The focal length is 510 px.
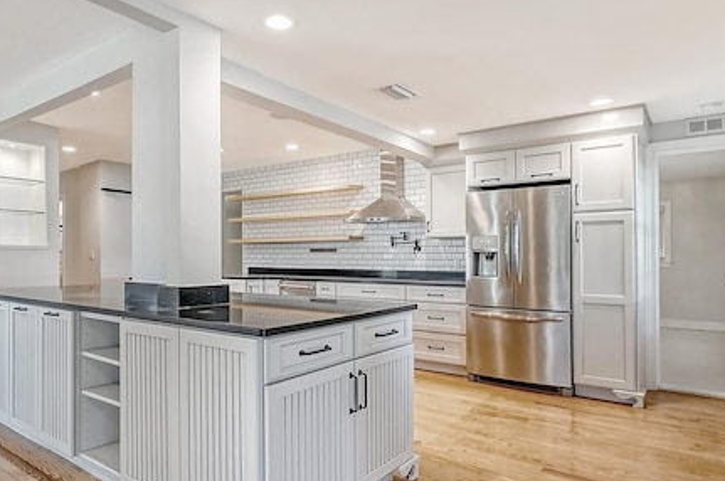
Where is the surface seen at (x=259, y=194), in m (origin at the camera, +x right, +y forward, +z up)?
(-1.47, 7.12, 0.65)

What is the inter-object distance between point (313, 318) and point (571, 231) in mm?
3194

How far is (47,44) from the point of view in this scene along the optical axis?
2939 mm

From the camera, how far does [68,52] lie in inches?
121

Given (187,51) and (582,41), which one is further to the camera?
(582,41)

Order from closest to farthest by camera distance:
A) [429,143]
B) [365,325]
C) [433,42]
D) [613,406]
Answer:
[365,325], [433,42], [613,406], [429,143]

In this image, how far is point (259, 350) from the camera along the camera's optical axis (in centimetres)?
180

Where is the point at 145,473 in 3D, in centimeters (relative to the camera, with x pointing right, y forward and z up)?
(-99, 221, -106)

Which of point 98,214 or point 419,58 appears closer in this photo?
point 419,58

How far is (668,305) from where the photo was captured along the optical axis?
26.4ft

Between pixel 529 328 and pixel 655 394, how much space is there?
1.22m

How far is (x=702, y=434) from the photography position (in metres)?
3.60

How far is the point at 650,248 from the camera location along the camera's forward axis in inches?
183

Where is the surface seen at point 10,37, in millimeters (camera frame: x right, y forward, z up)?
(-2058, 2834, 1184)

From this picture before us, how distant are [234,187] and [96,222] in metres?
2.01

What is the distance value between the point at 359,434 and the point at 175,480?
813 millimetres

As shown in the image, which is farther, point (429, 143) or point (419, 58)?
point (429, 143)

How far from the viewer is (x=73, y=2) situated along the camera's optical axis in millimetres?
2477

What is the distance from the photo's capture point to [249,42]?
2.91m

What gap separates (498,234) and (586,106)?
1269mm

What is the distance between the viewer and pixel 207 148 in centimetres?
259

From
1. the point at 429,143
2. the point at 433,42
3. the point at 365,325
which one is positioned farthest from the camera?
the point at 429,143

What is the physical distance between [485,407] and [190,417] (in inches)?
108
